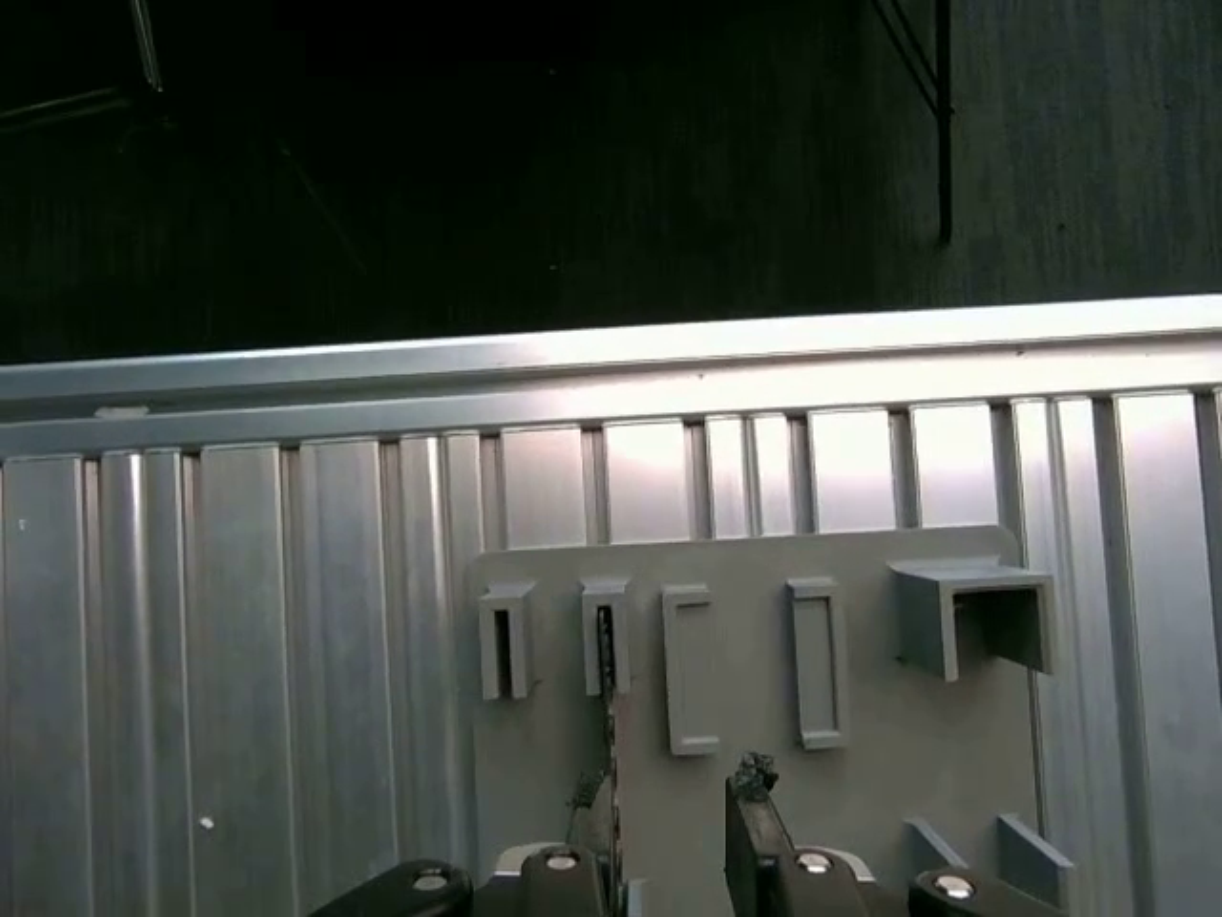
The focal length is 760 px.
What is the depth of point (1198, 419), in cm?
29.5
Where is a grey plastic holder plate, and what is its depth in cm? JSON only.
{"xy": [774, 631], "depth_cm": 28.3}
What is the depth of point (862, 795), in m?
0.283
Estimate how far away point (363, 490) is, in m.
0.294
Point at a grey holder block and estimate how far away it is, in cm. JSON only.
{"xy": [940, 616], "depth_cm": 24.8}
